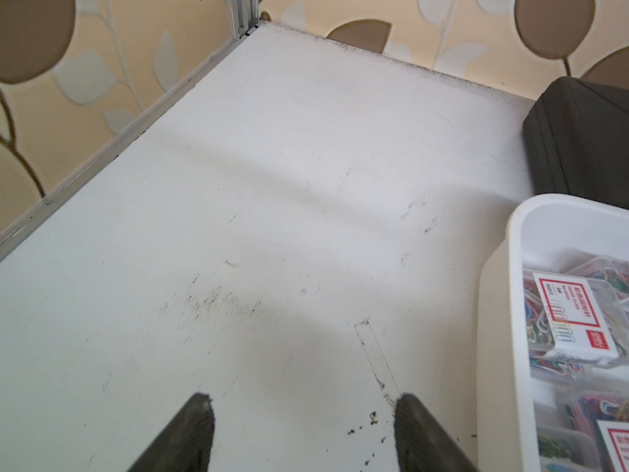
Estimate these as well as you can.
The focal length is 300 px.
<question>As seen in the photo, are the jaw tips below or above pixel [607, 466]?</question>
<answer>above</answer>
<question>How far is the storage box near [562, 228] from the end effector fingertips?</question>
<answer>23.8 cm</answer>
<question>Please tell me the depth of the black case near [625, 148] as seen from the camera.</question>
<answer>26.0 cm</answer>
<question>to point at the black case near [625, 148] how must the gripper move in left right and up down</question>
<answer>28.0 cm right / 3.9 cm up</answer>
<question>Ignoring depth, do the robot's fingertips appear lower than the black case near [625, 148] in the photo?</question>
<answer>yes</answer>
